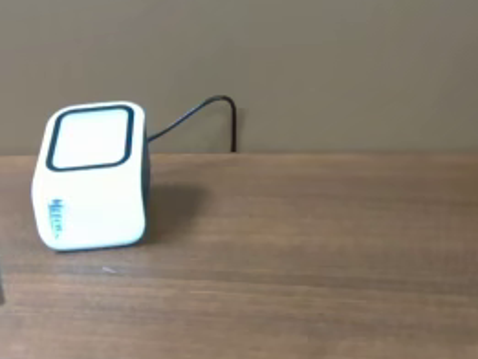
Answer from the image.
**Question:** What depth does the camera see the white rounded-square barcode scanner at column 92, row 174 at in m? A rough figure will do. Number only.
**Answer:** 0.48

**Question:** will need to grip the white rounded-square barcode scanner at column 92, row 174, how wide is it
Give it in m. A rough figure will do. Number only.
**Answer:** 0.09

